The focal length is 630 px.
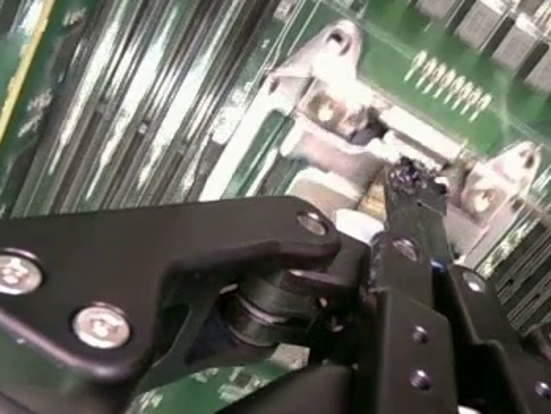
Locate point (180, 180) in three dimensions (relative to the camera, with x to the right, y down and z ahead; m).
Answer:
(-0.023, -0.006, 0.162)

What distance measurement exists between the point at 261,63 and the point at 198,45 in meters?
0.014

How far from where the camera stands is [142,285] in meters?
0.081

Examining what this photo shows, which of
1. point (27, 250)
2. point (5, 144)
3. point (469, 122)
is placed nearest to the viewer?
point (27, 250)

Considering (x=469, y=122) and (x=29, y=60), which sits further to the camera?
(x=469, y=122)

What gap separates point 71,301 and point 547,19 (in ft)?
0.388

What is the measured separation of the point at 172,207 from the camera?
9.9cm

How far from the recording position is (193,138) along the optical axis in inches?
6.16

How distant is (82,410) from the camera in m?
0.068

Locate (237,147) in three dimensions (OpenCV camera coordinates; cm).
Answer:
(-0.9, -1.4, 15.7)

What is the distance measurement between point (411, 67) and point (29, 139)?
0.286 feet

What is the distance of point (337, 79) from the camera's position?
146mm

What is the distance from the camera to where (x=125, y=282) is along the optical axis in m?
0.080

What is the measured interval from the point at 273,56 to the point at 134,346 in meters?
0.091

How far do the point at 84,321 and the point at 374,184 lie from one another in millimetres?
96

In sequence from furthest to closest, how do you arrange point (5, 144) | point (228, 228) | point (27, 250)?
point (5, 144) → point (228, 228) → point (27, 250)

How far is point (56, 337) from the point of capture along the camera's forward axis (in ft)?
0.222

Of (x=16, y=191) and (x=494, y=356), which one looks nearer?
(x=494, y=356)

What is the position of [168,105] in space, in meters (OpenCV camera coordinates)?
(-0.025, -0.024, 0.152)

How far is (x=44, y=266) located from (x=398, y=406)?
45mm

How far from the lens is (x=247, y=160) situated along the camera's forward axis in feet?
0.519

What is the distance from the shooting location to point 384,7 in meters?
0.139

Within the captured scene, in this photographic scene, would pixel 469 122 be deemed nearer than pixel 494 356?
No
